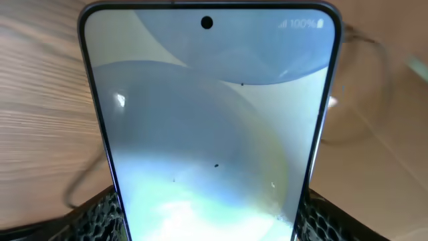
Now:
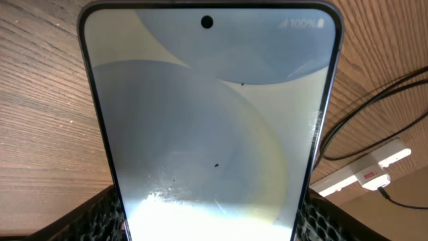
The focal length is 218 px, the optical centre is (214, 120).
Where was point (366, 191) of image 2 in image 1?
hidden
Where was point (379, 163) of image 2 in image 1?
hidden
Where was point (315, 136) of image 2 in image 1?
moved
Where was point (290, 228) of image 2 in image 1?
moved
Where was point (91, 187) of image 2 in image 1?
[46, 173]
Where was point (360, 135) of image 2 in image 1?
hidden
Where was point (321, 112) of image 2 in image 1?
moved
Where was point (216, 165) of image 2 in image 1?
moved
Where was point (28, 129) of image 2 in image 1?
out of view
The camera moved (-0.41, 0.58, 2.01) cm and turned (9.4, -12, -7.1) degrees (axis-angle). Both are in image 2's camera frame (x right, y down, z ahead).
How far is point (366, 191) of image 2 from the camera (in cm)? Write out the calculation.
In image 1: hidden, so can't triangulate
Depth by eye ≈ 73.4 cm
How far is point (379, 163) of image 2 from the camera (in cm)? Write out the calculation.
In image 1: hidden, so can't triangulate
Depth by eye ≈ 42.0 cm
